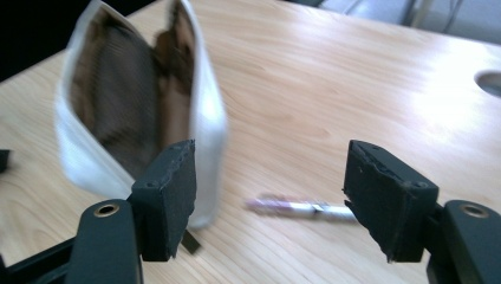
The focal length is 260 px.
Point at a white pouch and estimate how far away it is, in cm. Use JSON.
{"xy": [95, 170], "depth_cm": 14.0}
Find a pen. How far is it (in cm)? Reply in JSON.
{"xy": [269, 204], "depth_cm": 21.3}
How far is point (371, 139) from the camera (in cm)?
24.7
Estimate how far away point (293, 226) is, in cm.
19.9
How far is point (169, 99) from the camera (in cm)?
29.5
